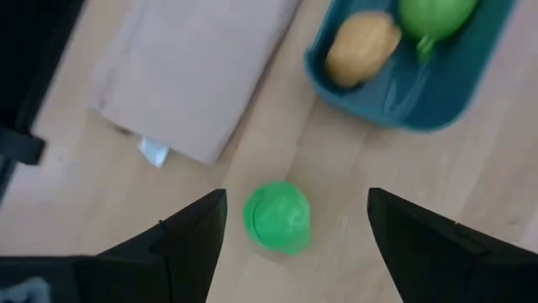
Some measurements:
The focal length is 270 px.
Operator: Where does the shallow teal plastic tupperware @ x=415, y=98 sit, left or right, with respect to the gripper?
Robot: Right
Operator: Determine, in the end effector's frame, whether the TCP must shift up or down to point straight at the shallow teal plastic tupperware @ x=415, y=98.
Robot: Up
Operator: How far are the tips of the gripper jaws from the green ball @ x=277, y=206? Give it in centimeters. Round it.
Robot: Around 7 centimeters
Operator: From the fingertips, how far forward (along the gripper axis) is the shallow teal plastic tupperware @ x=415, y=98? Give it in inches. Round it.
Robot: Around 5 inches
